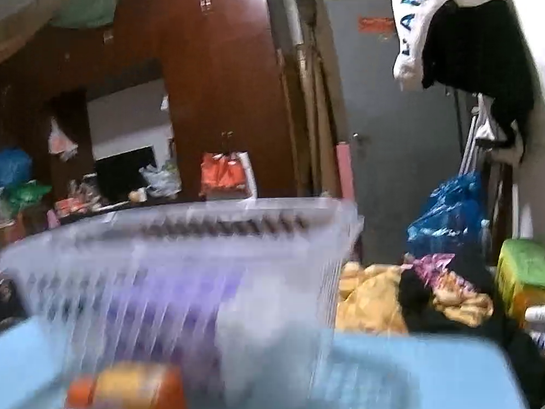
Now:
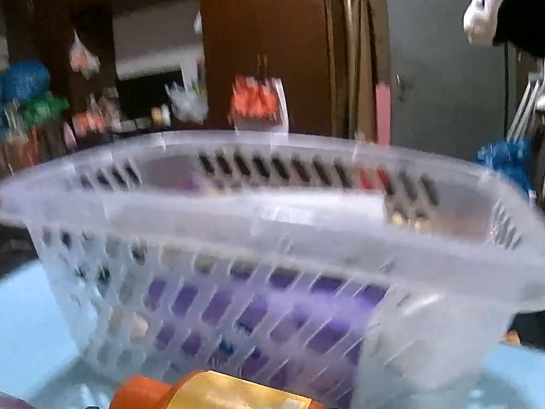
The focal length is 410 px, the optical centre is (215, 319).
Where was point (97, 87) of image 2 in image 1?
[77, 174]
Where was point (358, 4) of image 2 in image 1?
[312, 67]
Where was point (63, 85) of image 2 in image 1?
[45, 174]
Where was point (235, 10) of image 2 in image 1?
[197, 88]
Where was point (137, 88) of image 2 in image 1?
[115, 175]
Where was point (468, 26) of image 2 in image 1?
[398, 74]
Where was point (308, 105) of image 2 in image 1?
[272, 172]
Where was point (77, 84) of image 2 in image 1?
[58, 170]
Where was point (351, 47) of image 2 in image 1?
[309, 111]
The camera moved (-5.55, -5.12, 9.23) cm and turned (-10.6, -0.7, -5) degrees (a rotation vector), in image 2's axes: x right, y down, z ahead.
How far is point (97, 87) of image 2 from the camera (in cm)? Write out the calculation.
Match in image 1: (77, 174)
Lens distortion: too large to triangulate
Depth by eye ≈ 283.0 cm
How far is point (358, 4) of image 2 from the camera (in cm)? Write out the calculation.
Match in image 1: (312, 67)
Lens distortion: too large to triangulate
Depth by eye ≈ 191.6 cm
